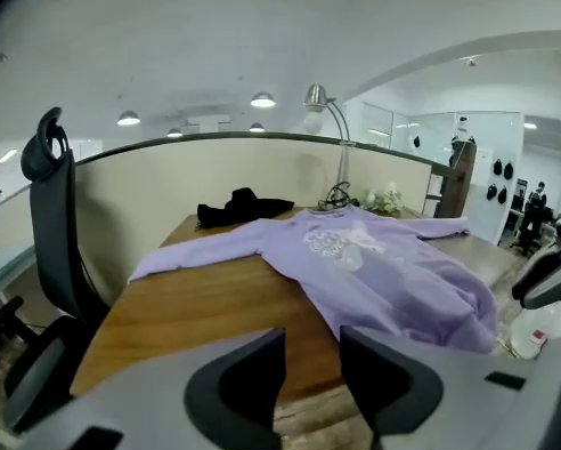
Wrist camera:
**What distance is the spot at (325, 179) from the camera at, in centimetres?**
I'd estimate 66.6 cm.

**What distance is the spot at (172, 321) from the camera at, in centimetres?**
I'd estimate 17.6 cm.

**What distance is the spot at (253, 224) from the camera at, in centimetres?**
I'd estimate 40.5 cm.

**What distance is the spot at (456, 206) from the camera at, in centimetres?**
I'd estimate 97.2 cm.

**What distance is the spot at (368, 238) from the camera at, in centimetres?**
I'd estimate 37.6 cm.

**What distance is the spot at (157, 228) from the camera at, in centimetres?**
I'd estimate 60.2 cm.

